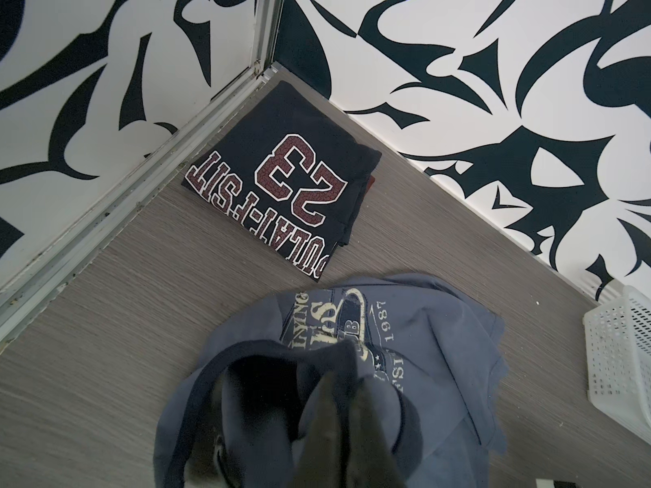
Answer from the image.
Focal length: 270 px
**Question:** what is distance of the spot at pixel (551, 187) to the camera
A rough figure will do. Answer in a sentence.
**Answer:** The spot at pixel (551, 187) lies at roughly 53 cm from the camera.

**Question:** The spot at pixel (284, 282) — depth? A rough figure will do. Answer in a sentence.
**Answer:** The spot at pixel (284, 282) has a depth from the camera of 40 cm.

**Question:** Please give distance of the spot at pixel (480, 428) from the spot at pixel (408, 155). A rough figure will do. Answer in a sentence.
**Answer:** The 3D distance between the spot at pixel (480, 428) and the spot at pixel (408, 155) comes to 49 cm.

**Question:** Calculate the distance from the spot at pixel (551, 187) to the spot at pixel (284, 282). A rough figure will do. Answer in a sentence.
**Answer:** The estimated distance from the spot at pixel (284, 282) to the spot at pixel (551, 187) is 56 cm.

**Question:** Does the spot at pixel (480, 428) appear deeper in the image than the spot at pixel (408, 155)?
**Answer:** No.

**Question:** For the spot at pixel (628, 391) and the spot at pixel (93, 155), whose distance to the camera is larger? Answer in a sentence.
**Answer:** In terms of distance to the camera, between the spot at pixel (628, 391) and the spot at pixel (93, 155) the larger belongs to the spot at pixel (628, 391).

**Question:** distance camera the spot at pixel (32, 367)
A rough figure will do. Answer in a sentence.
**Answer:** From where the picture was taken, the spot at pixel (32, 367) is about 29 cm away.

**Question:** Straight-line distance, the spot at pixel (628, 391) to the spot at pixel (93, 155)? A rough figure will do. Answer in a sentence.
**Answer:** The 3D distance between the spot at pixel (628, 391) and the spot at pixel (93, 155) comes to 91 cm.

